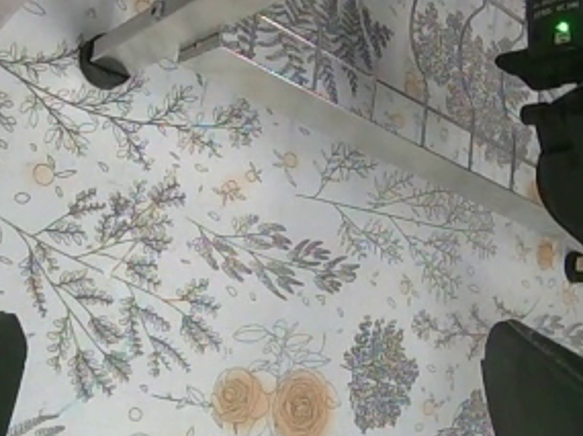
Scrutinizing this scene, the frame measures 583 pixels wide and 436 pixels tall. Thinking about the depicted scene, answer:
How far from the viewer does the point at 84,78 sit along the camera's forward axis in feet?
1.118

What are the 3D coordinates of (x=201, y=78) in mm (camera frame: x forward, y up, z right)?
(382, 67, -43)

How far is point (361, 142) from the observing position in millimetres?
446

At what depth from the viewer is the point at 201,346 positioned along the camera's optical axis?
0.368 meters

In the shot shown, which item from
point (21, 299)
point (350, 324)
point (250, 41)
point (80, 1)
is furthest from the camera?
point (350, 324)

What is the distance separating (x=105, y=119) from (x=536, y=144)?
13.06 inches

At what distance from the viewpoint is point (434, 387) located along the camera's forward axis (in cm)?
47.0

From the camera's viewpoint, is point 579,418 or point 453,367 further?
point 453,367

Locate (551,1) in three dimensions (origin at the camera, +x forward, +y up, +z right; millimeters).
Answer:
(331, 89, 107)

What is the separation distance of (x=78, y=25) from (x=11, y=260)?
0.347 ft

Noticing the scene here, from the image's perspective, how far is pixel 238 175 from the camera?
15.34 inches

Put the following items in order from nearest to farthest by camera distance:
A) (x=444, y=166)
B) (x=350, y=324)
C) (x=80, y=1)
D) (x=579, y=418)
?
(x=579, y=418) → (x=80, y=1) → (x=350, y=324) → (x=444, y=166)

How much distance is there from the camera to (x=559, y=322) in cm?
56.1

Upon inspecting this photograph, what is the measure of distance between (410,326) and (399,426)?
0.187 ft

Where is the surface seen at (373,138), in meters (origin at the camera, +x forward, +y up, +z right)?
(0.449, 0.045, 0.046)

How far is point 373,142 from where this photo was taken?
1.478ft

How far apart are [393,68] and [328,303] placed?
0.147 meters

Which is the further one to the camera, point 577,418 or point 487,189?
point 487,189

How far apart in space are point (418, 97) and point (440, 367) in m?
0.162

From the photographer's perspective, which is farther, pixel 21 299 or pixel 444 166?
pixel 444 166

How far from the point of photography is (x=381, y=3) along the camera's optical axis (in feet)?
1.535

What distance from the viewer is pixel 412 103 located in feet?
1.570

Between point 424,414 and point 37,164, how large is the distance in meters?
0.266
